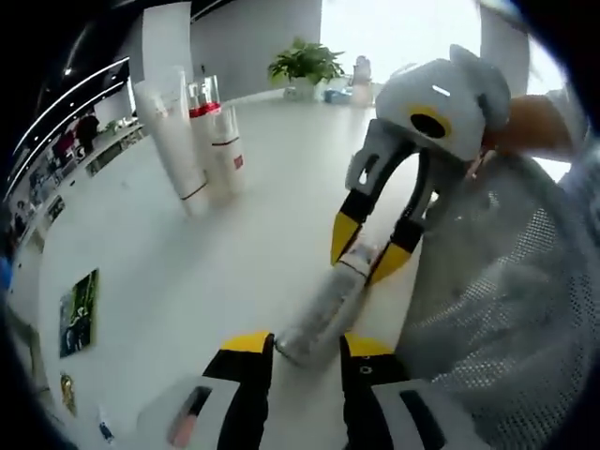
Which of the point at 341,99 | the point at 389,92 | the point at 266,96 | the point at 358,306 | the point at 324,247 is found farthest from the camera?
the point at 266,96

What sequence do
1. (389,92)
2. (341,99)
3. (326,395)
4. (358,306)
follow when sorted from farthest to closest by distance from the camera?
(341,99), (358,306), (326,395), (389,92)

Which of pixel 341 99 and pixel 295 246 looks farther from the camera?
pixel 341 99

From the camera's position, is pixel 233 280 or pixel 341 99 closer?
pixel 233 280

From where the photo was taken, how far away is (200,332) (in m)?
0.14

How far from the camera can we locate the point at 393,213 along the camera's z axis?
23.6cm

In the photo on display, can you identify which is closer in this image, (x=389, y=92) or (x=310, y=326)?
(x=389, y=92)

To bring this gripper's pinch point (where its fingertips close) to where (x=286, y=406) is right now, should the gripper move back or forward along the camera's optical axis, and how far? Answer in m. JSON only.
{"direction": "back", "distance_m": 0.018}

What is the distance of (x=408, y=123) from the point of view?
0.10 m

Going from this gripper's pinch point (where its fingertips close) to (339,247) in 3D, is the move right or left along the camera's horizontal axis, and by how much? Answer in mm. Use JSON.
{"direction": "right", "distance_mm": 29}

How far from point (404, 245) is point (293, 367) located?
0.13 m

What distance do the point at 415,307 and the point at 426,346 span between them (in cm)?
3.9

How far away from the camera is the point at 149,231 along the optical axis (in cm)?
21.2

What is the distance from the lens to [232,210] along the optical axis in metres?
0.23

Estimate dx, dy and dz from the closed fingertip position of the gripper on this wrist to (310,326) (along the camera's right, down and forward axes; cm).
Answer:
(0.4, 0.8, 0.6)

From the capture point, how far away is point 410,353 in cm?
12.9

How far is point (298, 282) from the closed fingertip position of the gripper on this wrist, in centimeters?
5.2

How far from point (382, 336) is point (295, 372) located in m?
0.07

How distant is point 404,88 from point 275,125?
0.48 meters

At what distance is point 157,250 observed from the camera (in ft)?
0.63

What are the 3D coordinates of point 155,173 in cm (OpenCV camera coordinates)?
(-33.8, -15.3, 32.2)

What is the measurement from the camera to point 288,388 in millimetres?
116

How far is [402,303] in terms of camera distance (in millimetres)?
160

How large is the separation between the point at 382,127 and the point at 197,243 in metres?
0.22

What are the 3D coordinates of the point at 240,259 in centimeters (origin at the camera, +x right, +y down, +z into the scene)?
(-6.7, 1.6, 18.8)

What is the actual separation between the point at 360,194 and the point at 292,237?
0.09 m

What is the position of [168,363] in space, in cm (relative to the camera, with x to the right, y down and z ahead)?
(-12.1, 10.4, 11.5)
